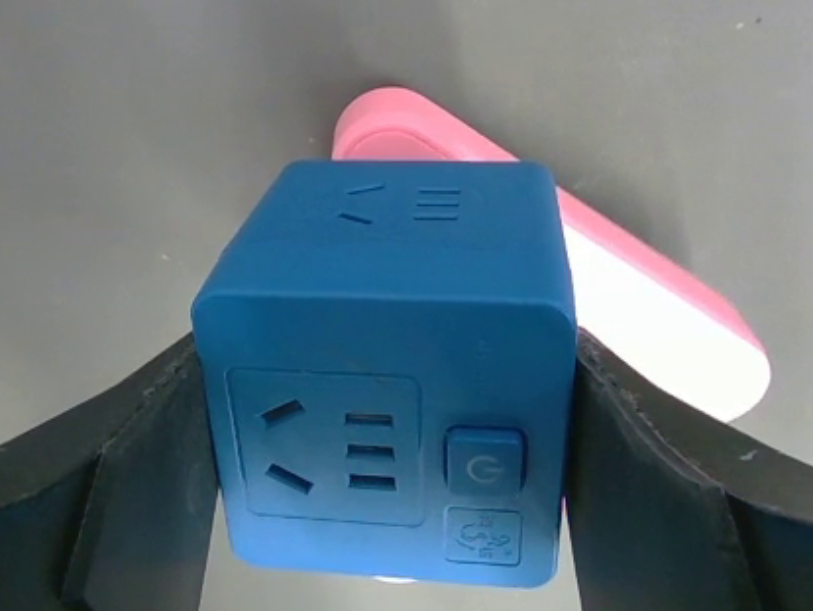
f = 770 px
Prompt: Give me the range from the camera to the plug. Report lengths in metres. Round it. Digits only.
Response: 0.11

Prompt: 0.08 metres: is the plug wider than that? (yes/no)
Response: No

